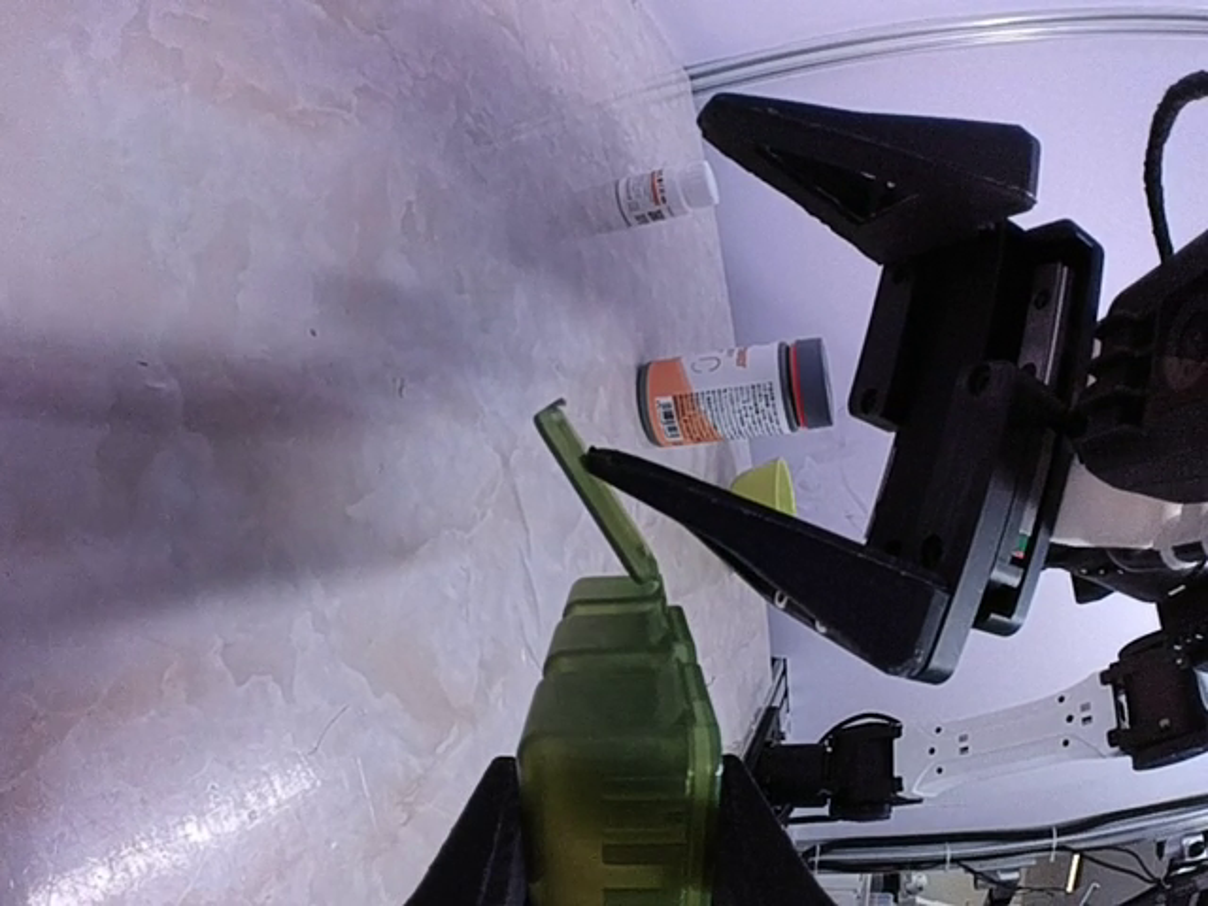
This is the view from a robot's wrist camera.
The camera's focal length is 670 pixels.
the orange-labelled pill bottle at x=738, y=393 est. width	4.9 cm
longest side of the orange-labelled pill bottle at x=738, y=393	10.9 cm
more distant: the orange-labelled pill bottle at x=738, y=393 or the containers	the orange-labelled pill bottle
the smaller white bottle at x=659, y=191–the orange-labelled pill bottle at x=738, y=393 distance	13.8 cm
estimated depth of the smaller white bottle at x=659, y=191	39.0 cm
